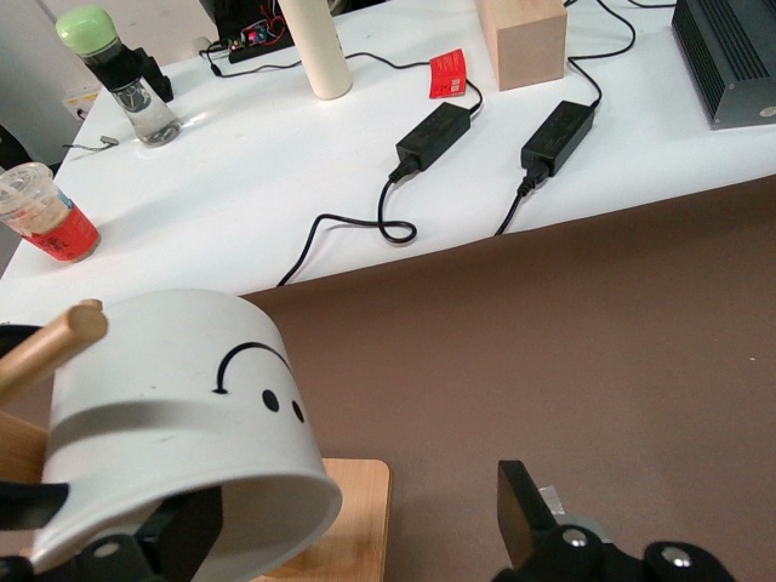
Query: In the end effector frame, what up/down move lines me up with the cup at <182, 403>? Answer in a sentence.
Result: The vertical component of the cup at <182, 403>'s offset from the gripper axis, in the wrist image, is 3.1 cm up.
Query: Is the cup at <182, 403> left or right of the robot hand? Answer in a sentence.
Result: From the hand's current position, the cup at <182, 403> is to the left.
